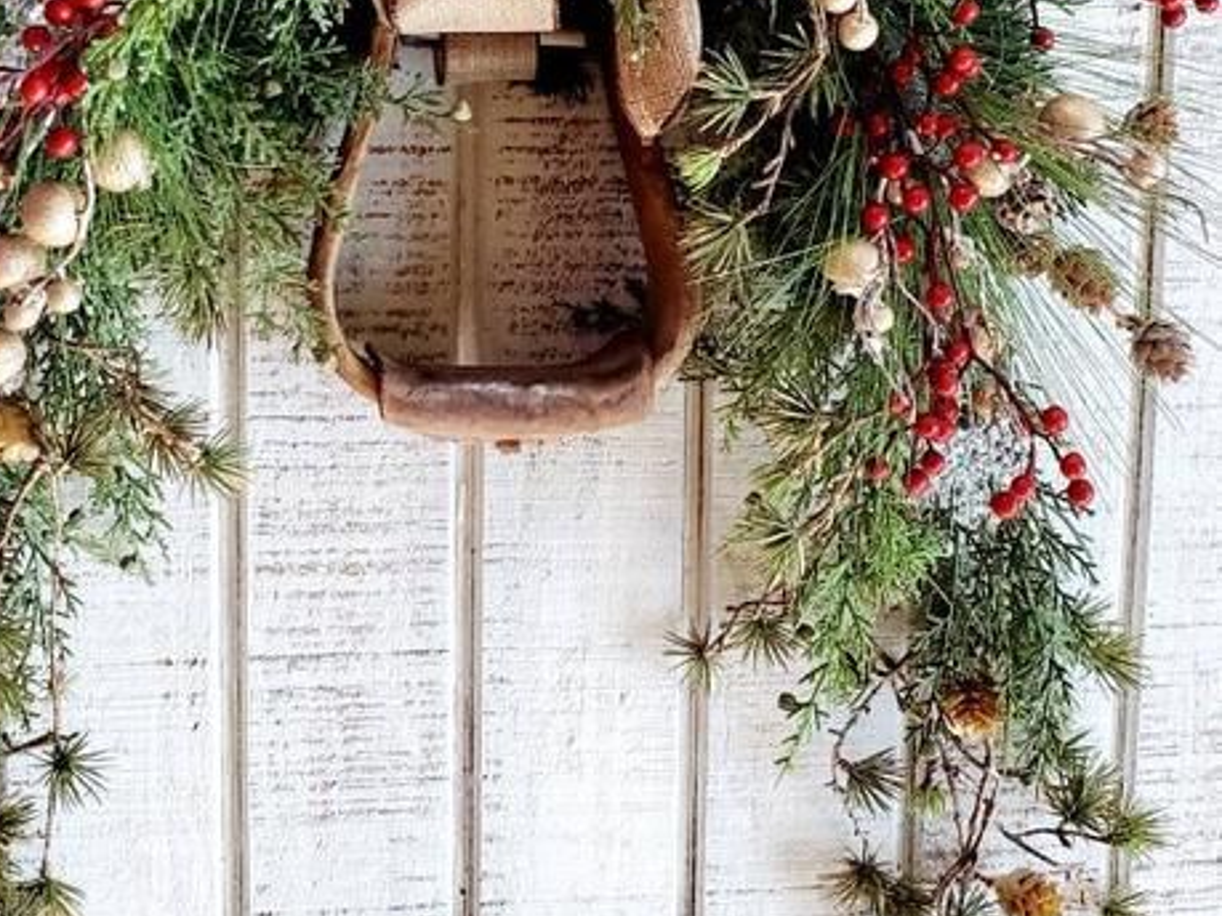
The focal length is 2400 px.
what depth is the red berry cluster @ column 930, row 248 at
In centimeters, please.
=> 88.7 centimeters
